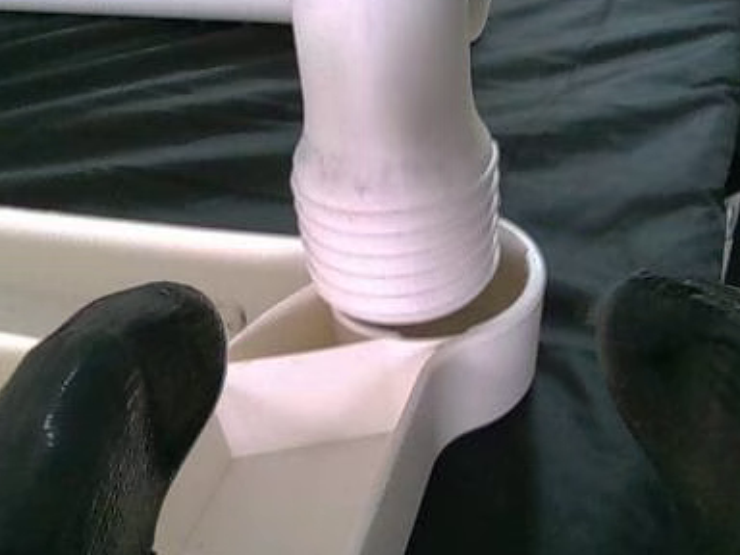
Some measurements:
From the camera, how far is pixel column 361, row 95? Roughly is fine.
17 centimetres
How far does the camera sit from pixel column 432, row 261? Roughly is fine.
19 centimetres
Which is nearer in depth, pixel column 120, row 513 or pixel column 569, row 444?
pixel column 120, row 513
